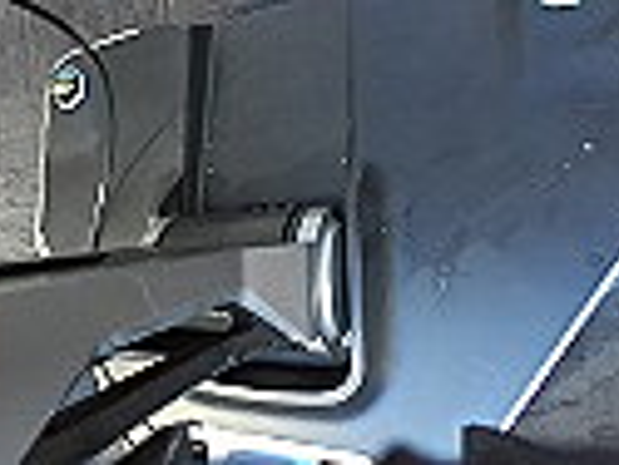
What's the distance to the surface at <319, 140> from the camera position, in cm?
46.7
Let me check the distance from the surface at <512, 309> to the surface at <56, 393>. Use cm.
34.9
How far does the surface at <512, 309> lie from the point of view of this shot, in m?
0.379
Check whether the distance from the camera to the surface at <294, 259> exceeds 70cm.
no
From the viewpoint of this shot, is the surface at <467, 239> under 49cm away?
yes
